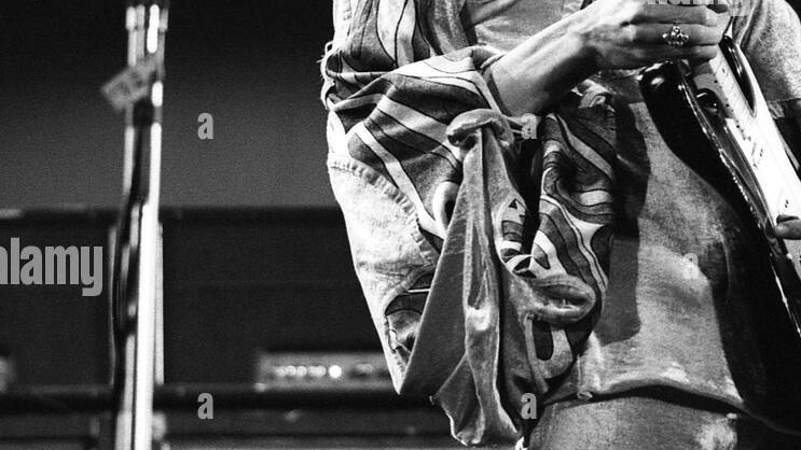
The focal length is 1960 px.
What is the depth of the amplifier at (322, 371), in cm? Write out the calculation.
Edge pixels: (254, 371), (387, 371)
True size ≈ 20.1 cm
Size in the image = 387 − 254 = 133 px
Depth = focal length × true size ÷ size in the image = 1960 × 20.1 ÷ 133 = 296.2 cm
